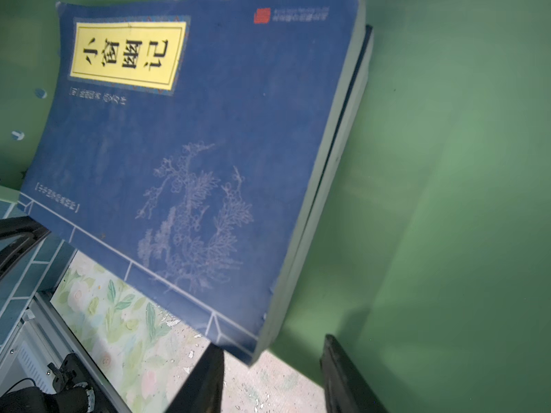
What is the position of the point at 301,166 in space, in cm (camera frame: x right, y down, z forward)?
(1.0, -1.3, 8.6)

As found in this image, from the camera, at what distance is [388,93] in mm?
114

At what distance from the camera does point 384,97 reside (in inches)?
4.50

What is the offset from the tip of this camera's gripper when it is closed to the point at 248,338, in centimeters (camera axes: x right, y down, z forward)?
(-0.6, -1.0, -1.1)

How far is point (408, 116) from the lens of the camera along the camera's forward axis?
0.109 meters

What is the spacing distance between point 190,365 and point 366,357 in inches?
15.91

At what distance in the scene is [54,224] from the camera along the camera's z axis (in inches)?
5.13

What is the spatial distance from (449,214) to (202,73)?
0.399 feet

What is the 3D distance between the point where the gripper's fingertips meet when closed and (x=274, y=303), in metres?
0.022

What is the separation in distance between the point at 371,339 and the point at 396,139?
0.083 m

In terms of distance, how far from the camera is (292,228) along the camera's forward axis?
3.29 inches

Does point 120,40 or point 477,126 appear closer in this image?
point 477,126

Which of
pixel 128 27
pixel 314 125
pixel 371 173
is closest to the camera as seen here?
pixel 314 125

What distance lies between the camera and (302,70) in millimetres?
91

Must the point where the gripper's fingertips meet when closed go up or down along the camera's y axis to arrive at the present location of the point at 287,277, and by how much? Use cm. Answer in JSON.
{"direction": "up", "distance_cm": 2.8}

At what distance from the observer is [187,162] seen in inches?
4.17

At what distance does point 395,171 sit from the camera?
0.106m

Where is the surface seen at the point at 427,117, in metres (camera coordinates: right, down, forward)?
(0.067, -0.037, 0.106)

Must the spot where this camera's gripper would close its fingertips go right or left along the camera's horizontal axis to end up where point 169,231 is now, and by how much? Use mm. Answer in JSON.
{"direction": "left", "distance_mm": 44}

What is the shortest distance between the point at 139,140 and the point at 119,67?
47 mm

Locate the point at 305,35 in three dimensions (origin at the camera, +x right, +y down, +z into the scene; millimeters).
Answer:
(11, -61, 93)

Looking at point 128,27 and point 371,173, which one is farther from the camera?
point 128,27

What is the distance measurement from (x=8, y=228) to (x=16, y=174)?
1.55 inches

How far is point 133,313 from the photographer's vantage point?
459 mm

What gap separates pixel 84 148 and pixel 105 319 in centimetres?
49.3

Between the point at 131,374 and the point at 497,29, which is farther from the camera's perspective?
the point at 131,374

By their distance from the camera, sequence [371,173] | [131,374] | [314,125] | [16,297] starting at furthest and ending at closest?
[16,297]
[131,374]
[371,173]
[314,125]
